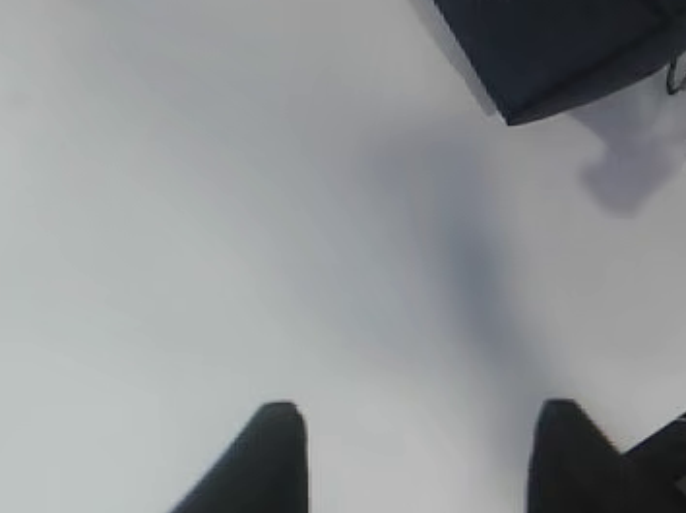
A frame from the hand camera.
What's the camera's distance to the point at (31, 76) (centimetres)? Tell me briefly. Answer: From the lens, the point at (31, 76) is about 40.8 centimetres away.
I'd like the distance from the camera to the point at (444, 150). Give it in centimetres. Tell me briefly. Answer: The point at (444, 150) appears at a camera distance of 43.3 centimetres.
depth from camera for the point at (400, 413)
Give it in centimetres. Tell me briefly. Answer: The point at (400, 413) sits 42.4 centimetres from the camera.
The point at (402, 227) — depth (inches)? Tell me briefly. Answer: Looking through the camera, the point at (402, 227) is about 16.9 inches away.
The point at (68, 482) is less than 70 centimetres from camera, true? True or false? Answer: true
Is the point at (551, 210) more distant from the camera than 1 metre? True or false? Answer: false
